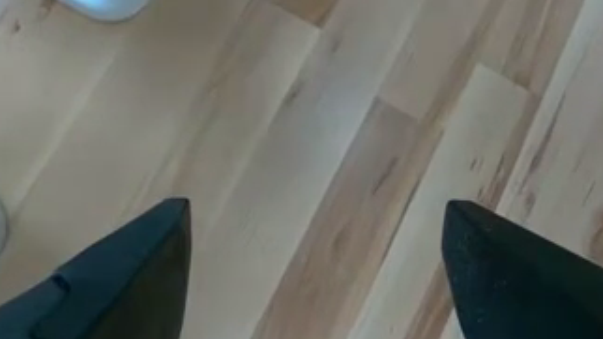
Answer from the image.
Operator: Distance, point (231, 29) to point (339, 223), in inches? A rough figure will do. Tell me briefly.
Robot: roughly 5 inches
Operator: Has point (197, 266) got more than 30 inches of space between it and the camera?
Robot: no
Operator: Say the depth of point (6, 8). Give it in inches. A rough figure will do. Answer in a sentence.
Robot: It's 12 inches away.
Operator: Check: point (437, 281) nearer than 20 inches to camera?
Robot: yes
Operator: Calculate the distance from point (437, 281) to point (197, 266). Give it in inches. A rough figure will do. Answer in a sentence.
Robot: The distance is about 5 inches.
